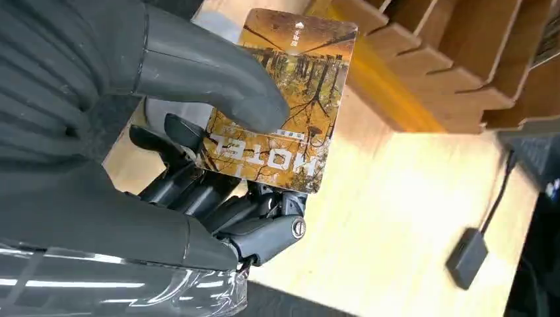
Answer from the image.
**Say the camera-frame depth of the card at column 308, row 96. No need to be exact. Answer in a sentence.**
The camera sees the card at column 308, row 96 at a depth of 13cm.

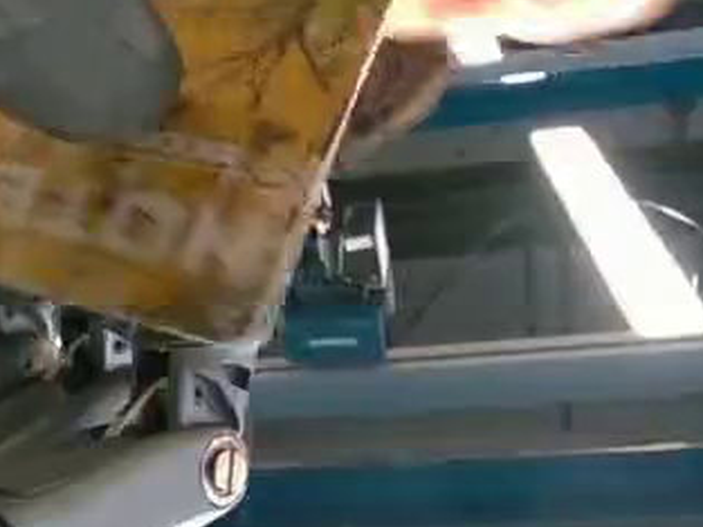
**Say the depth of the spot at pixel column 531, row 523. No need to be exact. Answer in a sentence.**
The camera sees the spot at pixel column 531, row 523 at a depth of 257cm.

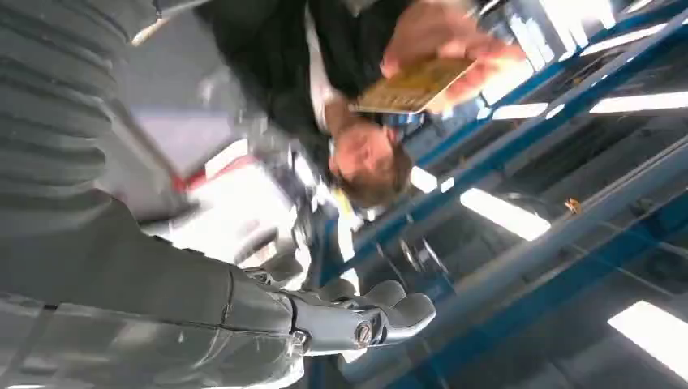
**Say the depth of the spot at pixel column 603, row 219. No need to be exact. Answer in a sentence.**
The camera sees the spot at pixel column 603, row 219 at a depth of 241cm.

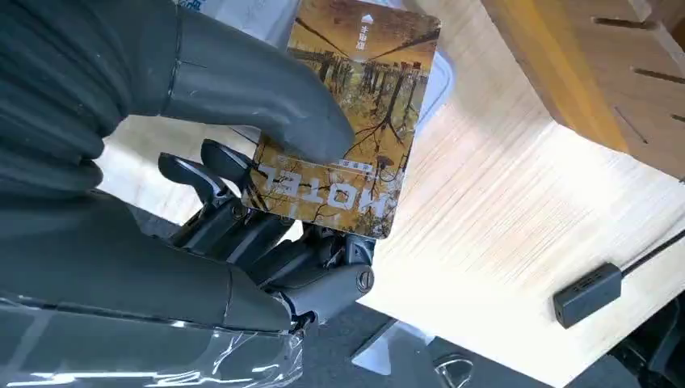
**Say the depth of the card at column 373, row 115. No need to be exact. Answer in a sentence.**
The camera sees the card at column 373, row 115 at a depth of 13cm.

